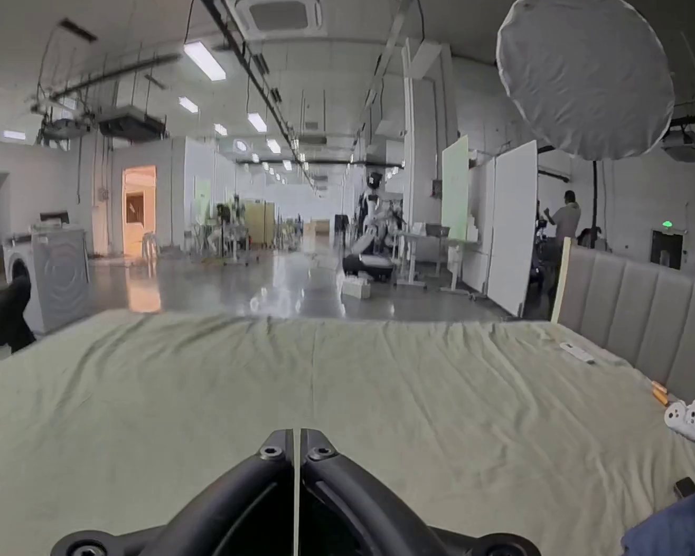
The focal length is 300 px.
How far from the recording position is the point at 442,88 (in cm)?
556.7

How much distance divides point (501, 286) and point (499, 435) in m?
3.104

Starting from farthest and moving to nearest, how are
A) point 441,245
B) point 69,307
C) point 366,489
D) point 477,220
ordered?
point 441,245 > point 477,220 > point 69,307 > point 366,489

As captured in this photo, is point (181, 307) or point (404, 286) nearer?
point (181, 307)

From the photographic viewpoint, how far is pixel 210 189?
7138 mm

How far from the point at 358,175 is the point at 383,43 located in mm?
3215

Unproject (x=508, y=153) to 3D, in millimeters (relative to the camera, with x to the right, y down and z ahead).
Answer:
(1848, -1392, 2950)

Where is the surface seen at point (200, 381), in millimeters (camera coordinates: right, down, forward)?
(-317, 226, 574)

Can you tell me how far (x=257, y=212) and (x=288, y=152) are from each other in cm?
191.0

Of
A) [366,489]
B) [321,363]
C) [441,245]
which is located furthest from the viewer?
[441,245]

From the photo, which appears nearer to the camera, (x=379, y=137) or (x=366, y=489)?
(x=366, y=489)

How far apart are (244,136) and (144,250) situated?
4.039 meters

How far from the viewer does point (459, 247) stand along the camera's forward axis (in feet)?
14.133

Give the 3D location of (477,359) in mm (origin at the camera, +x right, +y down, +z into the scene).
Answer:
(380, 225, 806)

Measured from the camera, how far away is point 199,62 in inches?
135.59

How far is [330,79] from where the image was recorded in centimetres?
628.4

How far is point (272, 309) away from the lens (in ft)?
9.640

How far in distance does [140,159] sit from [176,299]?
517.3 cm

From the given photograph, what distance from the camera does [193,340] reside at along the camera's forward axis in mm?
779

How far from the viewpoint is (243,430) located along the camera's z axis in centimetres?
44.2

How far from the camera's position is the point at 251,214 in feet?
22.641

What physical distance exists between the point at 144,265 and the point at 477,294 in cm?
576.6

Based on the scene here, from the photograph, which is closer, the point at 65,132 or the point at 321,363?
the point at 321,363
